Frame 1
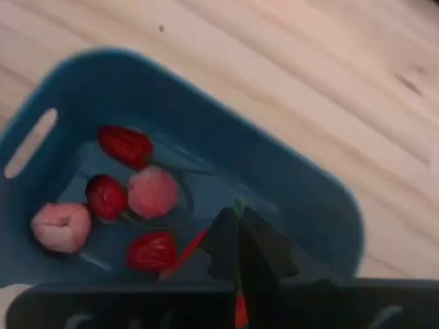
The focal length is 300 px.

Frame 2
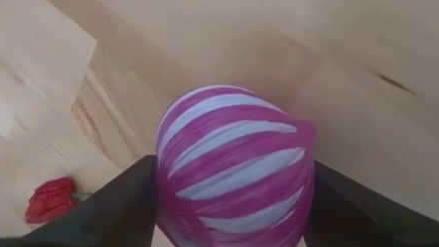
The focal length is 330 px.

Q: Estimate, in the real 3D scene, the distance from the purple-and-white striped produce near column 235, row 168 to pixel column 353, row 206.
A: 2.7 cm
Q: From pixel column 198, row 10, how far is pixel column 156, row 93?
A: 3.7 cm
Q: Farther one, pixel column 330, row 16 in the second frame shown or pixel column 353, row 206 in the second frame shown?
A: Pixel column 330, row 16 in the second frame shown
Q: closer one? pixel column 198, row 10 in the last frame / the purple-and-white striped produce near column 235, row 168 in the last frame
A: The purple-and-white striped produce near column 235, row 168 in the last frame
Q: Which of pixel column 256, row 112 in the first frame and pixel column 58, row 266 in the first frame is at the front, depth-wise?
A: Pixel column 58, row 266 in the first frame
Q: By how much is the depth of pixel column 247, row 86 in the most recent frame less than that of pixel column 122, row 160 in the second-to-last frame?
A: 4.7 cm
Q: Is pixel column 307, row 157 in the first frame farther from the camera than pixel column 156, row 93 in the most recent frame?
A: Yes
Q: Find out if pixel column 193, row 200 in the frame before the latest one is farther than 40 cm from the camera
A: No
